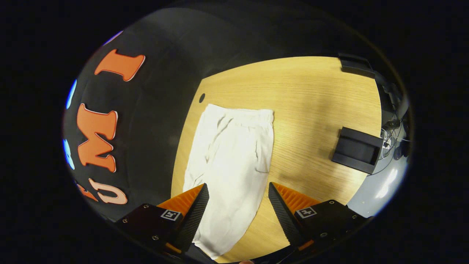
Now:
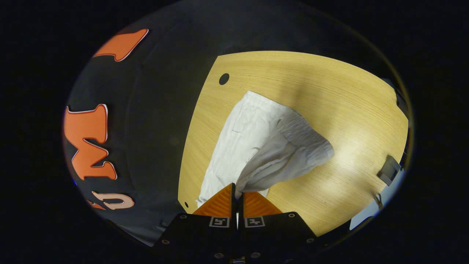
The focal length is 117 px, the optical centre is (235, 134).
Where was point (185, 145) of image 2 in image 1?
[176, 155]
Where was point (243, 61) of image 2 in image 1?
[214, 82]
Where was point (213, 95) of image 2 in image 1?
[194, 111]
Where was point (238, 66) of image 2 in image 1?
[211, 86]
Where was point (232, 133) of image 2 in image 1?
[199, 135]
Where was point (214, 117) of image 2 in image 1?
[193, 128]
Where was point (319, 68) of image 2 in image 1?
[258, 72]
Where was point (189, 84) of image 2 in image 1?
[179, 104]
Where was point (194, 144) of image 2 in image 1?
[181, 152]
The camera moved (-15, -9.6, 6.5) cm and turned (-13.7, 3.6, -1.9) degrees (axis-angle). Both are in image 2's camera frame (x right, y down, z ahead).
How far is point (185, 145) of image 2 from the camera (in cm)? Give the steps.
In image 1: (176, 155)
Lens distortion: too large to triangulate
Estimated depth ≈ 60.1 cm
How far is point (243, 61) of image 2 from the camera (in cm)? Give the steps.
In image 1: (214, 82)
Lens distortion: too large to triangulate
Estimated depth ≈ 36.4 cm
